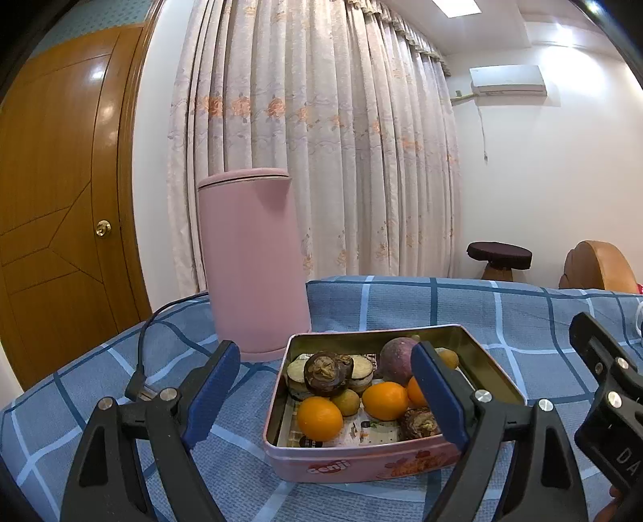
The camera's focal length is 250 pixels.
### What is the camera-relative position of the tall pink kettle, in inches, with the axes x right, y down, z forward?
[-3.0, 0.1, 10.6]

